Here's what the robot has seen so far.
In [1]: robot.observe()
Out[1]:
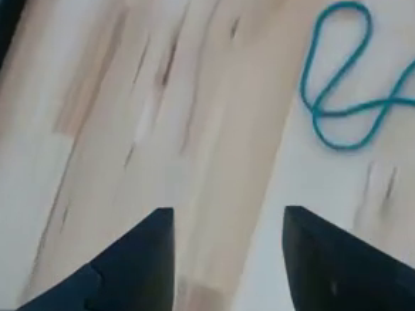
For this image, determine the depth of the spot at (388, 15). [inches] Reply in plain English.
The camera sees the spot at (388, 15) at a depth of 8.9 in.
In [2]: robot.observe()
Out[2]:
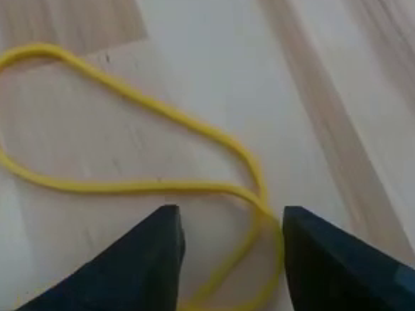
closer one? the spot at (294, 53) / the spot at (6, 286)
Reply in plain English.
From the camera's viewpoint, the closer of the spot at (294, 53) and the spot at (6, 286) is the spot at (6, 286).
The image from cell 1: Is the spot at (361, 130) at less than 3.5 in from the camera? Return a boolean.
False
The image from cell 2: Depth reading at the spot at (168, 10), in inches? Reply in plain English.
Relative to the camera, the spot at (168, 10) sits at a depth of 4.5 in.
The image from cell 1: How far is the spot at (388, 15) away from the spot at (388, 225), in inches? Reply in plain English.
The distance from the spot at (388, 15) to the spot at (388, 225) is 4.0 in.
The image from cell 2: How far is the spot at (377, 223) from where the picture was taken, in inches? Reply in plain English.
The distance between the camera and the spot at (377, 223) comes out to 4.2 in.
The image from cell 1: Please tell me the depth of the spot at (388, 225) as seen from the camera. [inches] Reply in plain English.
The z-distance from the camera to the spot at (388, 225) is 8.0 in.
